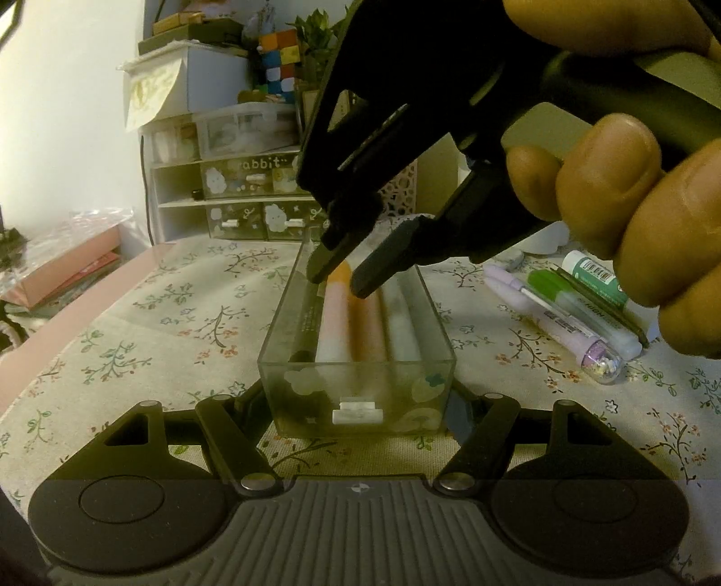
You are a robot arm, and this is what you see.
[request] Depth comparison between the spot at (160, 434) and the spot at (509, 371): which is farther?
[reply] The spot at (509, 371) sits farther back.
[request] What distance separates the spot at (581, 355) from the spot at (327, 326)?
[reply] That's roughly 5.6 in.
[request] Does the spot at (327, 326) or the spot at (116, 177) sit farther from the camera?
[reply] Probably the spot at (116, 177).
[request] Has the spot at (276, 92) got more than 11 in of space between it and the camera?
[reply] Yes.
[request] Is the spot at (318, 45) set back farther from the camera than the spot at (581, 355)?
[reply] Yes.
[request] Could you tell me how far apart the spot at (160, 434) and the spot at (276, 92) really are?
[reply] It's about 15.6 in.
